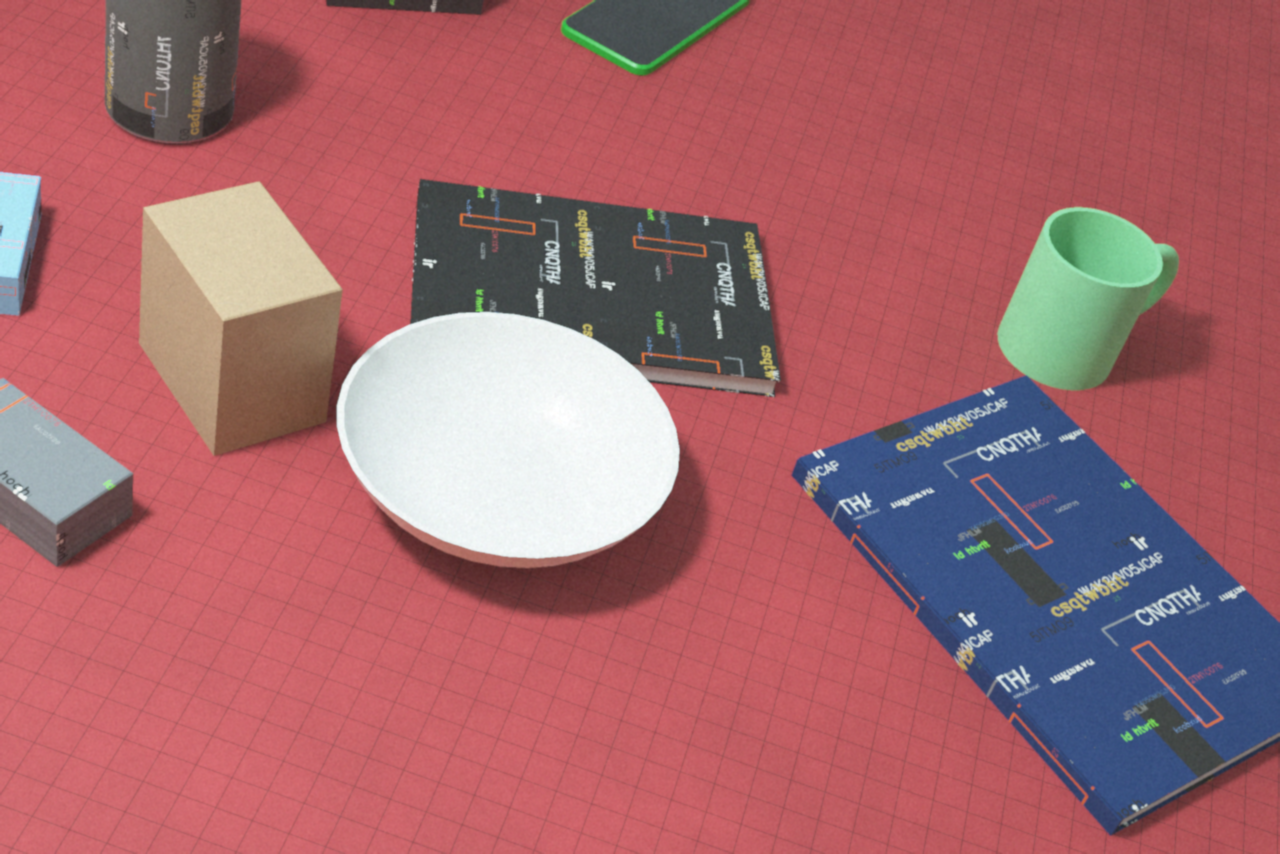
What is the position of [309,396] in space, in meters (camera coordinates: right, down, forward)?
(-0.164, -0.015, 0.947)

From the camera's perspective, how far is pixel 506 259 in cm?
107.0

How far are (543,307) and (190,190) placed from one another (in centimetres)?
21.4

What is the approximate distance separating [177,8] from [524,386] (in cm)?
28.4

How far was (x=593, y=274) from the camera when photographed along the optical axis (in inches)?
42.37

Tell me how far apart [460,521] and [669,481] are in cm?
10.4

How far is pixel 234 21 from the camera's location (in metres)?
1.071

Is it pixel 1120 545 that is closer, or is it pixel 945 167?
pixel 1120 545

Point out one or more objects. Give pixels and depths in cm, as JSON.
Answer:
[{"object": "box", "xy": [237, 316], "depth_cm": 87.9}, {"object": "mug", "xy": [1079, 309], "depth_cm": 107.0}]

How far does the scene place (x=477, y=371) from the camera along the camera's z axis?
38.98 inches

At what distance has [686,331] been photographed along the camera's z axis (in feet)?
3.468

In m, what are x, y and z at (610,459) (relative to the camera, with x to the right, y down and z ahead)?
(-0.015, 0.017, 0.972)

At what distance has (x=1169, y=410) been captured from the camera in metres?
1.116

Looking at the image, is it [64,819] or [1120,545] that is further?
[1120,545]

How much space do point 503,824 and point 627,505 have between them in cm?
18.8

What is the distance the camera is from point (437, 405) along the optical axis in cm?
97.9

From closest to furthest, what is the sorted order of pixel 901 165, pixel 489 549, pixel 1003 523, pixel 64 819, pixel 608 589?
pixel 64 819, pixel 489 549, pixel 608 589, pixel 1003 523, pixel 901 165

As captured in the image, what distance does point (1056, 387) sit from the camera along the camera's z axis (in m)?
1.109
